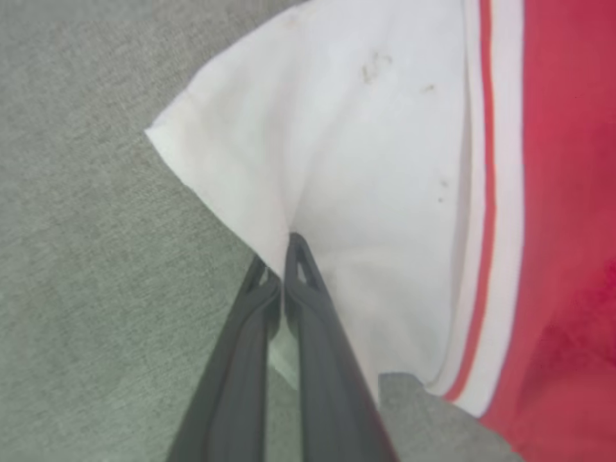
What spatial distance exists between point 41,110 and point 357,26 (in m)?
0.117

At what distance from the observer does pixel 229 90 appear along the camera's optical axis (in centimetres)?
10.1

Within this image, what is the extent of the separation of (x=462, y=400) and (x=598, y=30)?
137 millimetres

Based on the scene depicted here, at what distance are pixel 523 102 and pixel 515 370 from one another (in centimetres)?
9.2

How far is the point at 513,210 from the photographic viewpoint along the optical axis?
107mm

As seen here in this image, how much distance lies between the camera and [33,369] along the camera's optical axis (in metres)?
0.107

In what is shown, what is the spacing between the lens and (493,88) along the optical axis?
0.105 m

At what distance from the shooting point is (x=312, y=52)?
10.4 cm

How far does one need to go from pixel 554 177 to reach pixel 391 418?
10.0 cm

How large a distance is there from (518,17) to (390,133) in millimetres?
60

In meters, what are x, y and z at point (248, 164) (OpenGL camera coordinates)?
(-0.020, 0.022, -0.102)

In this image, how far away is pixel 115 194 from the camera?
0.106 m

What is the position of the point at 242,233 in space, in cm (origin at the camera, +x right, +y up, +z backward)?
(-2.1, -0.1, -10.2)

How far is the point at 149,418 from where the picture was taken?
0.109 metres

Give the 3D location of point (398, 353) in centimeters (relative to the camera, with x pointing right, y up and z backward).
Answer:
(3.1, -4.2, -11.0)

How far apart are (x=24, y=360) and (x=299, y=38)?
0.152 metres

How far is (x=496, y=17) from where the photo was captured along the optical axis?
104 millimetres

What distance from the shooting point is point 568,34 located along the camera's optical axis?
0.342 ft
